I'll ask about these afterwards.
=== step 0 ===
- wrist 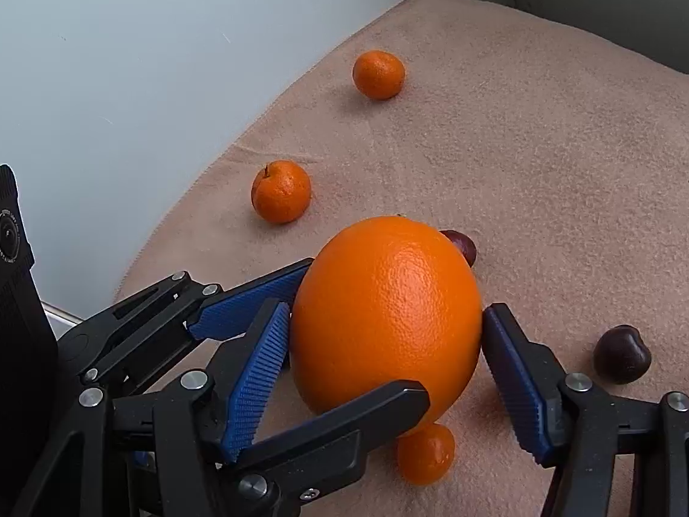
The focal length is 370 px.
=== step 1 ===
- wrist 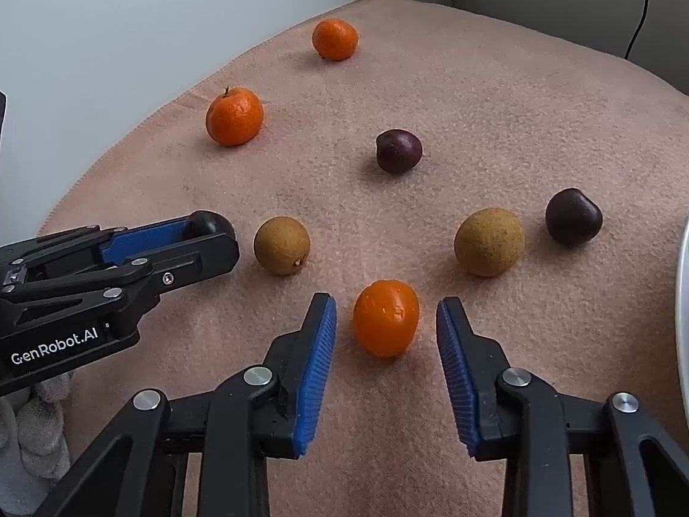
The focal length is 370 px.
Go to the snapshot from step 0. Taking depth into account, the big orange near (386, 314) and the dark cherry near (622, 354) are 4 inches apart.
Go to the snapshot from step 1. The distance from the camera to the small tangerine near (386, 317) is 5 inches.
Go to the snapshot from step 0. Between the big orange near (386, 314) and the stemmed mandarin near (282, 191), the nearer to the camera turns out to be the big orange.
